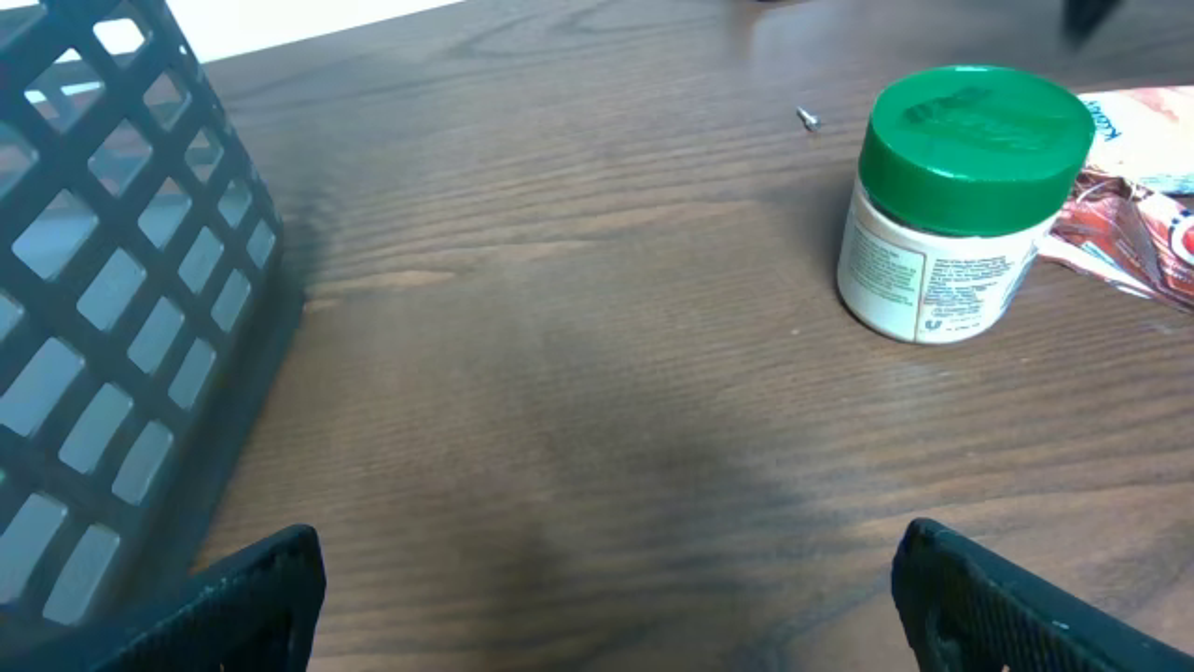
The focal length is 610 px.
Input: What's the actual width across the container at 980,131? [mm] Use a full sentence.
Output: In reality, the container at 980,131 is 64 mm wide.
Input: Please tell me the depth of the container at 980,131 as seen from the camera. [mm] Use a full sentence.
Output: The container at 980,131 is at a depth of 193 mm.
